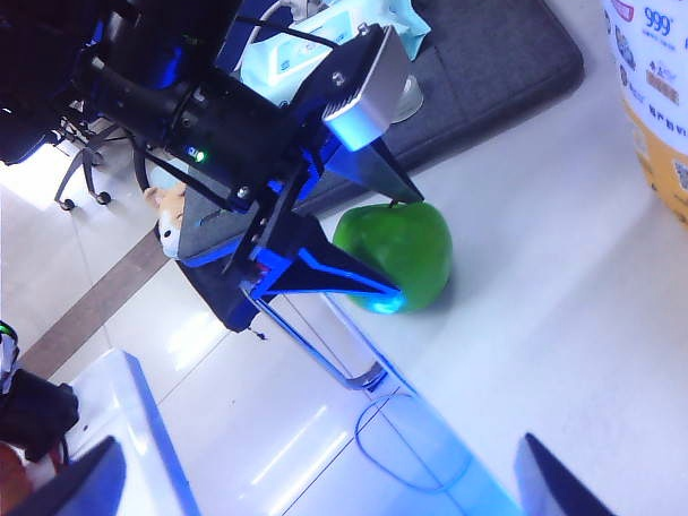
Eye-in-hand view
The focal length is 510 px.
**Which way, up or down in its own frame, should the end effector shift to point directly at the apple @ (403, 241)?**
down

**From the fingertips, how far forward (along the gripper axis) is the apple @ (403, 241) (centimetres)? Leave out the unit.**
21.1

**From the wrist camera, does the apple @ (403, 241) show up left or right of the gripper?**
right

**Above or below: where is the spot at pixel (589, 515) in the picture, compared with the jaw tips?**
below

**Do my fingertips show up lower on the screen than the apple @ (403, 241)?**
yes

